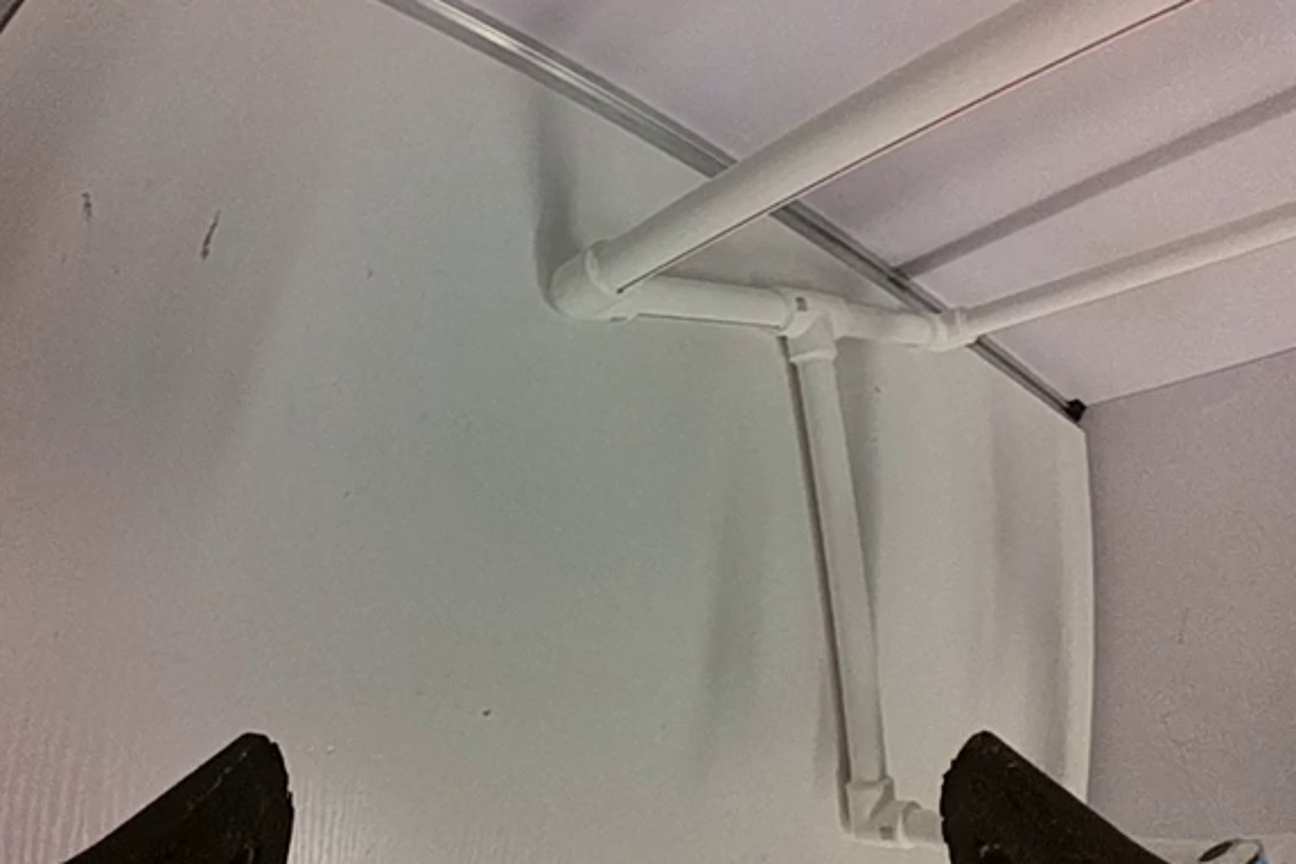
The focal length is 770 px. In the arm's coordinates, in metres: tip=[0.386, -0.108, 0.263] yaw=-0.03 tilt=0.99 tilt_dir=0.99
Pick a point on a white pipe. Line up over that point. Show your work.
White pipe: pixel (922, 89)
Spot straight below the gripper: (248, 677)
Offset right in the image ≈ 0.133 m
Offset up in the image ≈ 0.198 m
Image right, in the arm's axes = (cos(yaw), sin(yaw)) = (cos(-0.03), sin(-0.03)) = (1.000, -0.030)
Image up, in the arm's axes = (-sin(yaw), cos(yaw)) = (0.030, 1.000)
Move = offset right × image right + offset up × image up = 0.133 × (1.000, -0.030) + 0.198 × (0.030, 1.000) = (0.139, 0.194) m
New position = tip + move = (0.386, -0.108) + (0.139, 0.194) = (0.525, 0.086) m
Length of the move = √(0.139² + 0.194²) = 0.239 m
Already lined up (within 0.02 m)? 0.239 ≥ 0.02, so no
